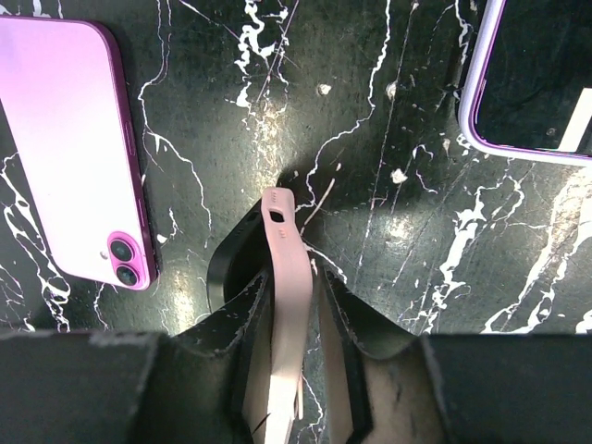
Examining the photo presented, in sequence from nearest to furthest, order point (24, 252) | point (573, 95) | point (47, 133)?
point (573, 95)
point (47, 133)
point (24, 252)

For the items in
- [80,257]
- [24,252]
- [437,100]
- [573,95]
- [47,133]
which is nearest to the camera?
[573,95]

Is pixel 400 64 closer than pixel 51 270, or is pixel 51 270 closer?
pixel 400 64

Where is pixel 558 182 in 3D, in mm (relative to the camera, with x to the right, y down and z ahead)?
(103, -17, 143)

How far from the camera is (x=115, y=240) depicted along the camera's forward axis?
205 millimetres

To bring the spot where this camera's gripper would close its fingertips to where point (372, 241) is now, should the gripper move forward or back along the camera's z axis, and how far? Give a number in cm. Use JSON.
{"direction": "forward", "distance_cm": 2.7}

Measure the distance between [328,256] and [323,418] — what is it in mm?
133

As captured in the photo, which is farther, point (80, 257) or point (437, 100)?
point (80, 257)

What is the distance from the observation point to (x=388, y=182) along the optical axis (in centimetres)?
16.1

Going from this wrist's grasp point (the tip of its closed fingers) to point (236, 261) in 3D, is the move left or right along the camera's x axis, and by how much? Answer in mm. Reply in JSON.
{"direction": "left", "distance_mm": 19}

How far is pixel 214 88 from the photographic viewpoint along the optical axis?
0.526ft

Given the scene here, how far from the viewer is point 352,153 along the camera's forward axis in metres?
0.158

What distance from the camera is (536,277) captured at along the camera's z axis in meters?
0.164

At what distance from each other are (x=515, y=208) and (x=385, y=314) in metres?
0.083

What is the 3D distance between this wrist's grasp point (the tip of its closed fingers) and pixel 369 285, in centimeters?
5.5

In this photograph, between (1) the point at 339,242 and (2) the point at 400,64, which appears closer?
(2) the point at 400,64

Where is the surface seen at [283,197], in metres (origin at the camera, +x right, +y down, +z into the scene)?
(-0.007, -0.012, 0.152)

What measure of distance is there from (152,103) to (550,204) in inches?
7.16

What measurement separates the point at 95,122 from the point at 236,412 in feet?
0.533

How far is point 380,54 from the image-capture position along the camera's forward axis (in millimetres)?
138

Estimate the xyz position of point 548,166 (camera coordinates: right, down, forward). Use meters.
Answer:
(0.098, -0.023, 0.141)

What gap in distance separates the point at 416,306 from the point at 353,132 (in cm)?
9.5

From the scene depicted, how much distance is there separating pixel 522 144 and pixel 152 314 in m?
0.230

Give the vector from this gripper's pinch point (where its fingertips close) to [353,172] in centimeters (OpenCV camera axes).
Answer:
(2.6, -4.3, 1.3)

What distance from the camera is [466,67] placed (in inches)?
5.24

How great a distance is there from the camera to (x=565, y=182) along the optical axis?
0.142 metres

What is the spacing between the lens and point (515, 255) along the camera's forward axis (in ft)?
0.529
